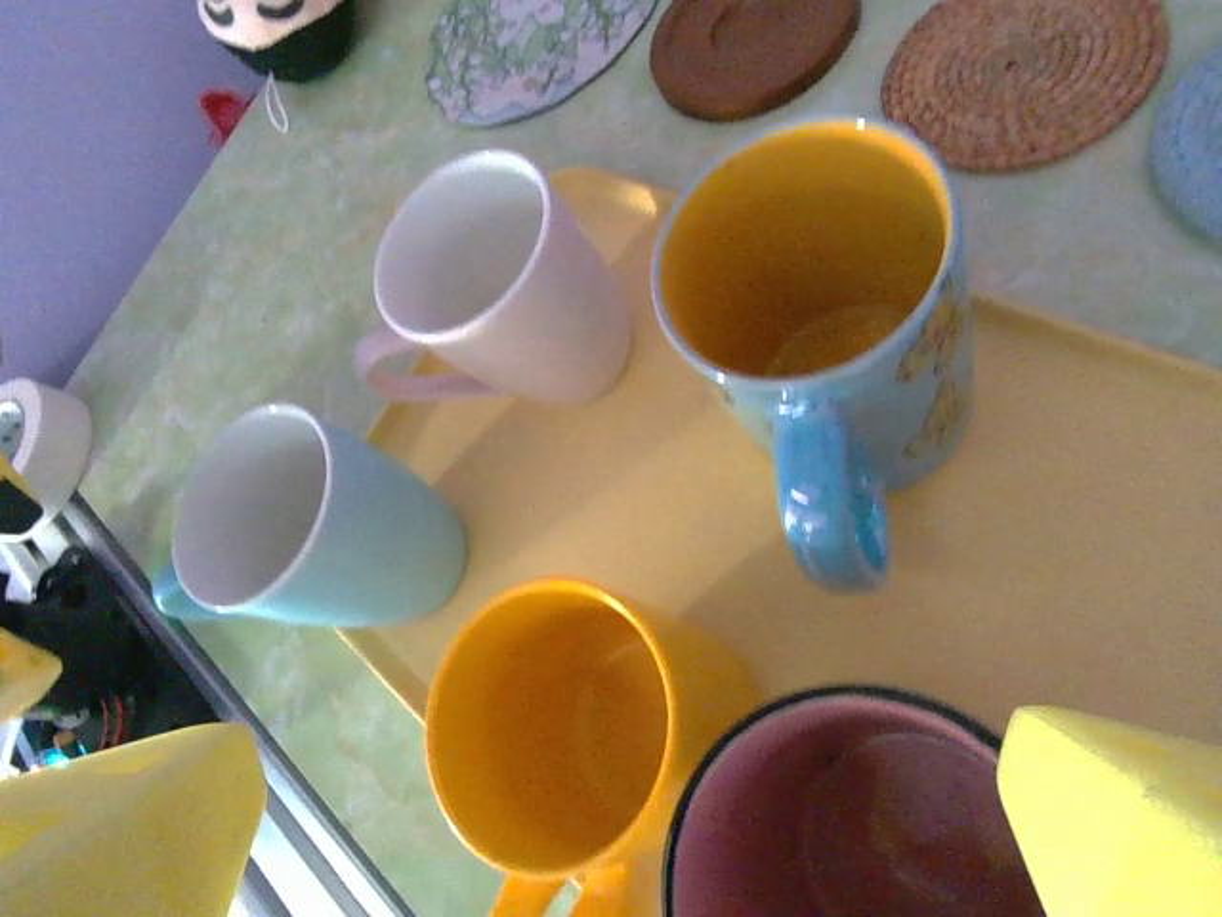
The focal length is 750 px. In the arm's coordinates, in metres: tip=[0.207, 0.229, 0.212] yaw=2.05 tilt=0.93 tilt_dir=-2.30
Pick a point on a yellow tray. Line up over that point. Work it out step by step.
Yellow tray: pixel (1058, 568)
Spot straight below the gripper: (875, 767)
Gap right in the image ≈ 0.068 m
Gap up in the image ≈ 0.061 m
Image right, in the arm's axes = (cos(yaw), sin(yaw)) = (cos(2.05), sin(2.05)) = (-0.461, 0.887)
Image up, in the arm's axes = (-sin(yaw), cos(yaw)) = (-0.887, -0.461)
Move = gap right * image right + gap up * image up = 0.068 * (-0.461, 0.887) + 0.061 * (-0.887, -0.461) = (-0.085, 0.032) m
Goal = tip + move = (0.207, 0.229) + (-0.085, 0.032) = (0.122, 0.261) m
Length of the move = sqrt((-0.085)^2 + 0.032^2) = 0.091 m
Lined up before moving (within 0.02 m)? 0.091 >= 0.02, so no
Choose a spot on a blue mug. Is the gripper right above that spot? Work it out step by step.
Blue mug: pixel (812, 266)
Spot straight below the gripper: (875, 767)
Gap right in the image ≈ 0.010 m (as if seen from straight overhead; perspective puts the point's pixel left of the landing spot)
Gap up in the image ≈ 0.172 m
Image right, in the arm's axes = (cos(yaw), sin(yaw)) = (cos(2.05), sin(2.05)) = (-0.461, 0.887)
Image up, in the arm's axes = (-sin(yaw), cos(yaw)) = (-0.887, -0.461)
Move = gap right * image right + gap up * image up = 0.010 * (-0.461, 0.887) + 0.172 * (-0.887, -0.461) = (-0.157, -0.070) m
Goal = tip + move = (0.207, 0.229) + (-0.157, -0.070) = (0.050, 0.159) m
Length of the move = sqrt((-0.157)^2 + (-0.070)^2) = 0.172 m
Lined up (within 0.02 m)? 0.172 >= 0.02, so no
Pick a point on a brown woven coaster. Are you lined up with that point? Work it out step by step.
Brown woven coaster: pixel (1007, 85)
Spot straight below the gripper: (875, 767)
Gap right in the image ≈ 0.095 m
Gap up in the image ≈ 0.266 m
Image right, in the arm's axes = (cos(yaw), sin(yaw)) = (cos(2.05), sin(2.05)) = (-0.461, 0.887)
Image up, in the arm's axes = (-sin(yaw), cos(yaw)) = (-0.887, -0.461)
Move = gap right * image right + gap up * image up = 0.095 * (-0.461, 0.887) + 0.266 * (-0.887, -0.461) = (-0.280, -0.038) m
Goal = tip + move = (0.207, 0.229) + (-0.280, -0.038) = (-0.073, 0.191) m
Length of the move = sqrt((-0.280)^2 + (-0.038)^2) = 0.283 m
Lined up (within 0.02 m)? 0.283 >= 0.02, so no
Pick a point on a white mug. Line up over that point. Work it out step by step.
White mug: pixel (489, 277)
Spot straight below the gripper: (875, 767)
Gap right in the image ≈ -0.129 m
Gap up in the image ≈ 0.209 m
Image right, in the arm's axes = (cos(yaw), sin(yaw)) = (cos(2.05), sin(2.05)) = (-0.461, 0.887)
Image up, in the arm's axes = (-sin(yaw), cos(yaw)) = (-0.887, -0.461)
Move = gap right * image right + gap up * image up = -0.129 * (-0.461, 0.887) + 0.209 * (-0.887, -0.461) = (-0.126, -0.211) m
Goal = tip + move = (0.207, 0.229) + (-0.126, -0.211) = (0.081, 0.018) m
Length of the move = sqrt((-0.126)^2 + (-0.211)^2) = 0.246 m
Lined up before moving (within 0.02 m)? 0.246 >= 0.02, so no
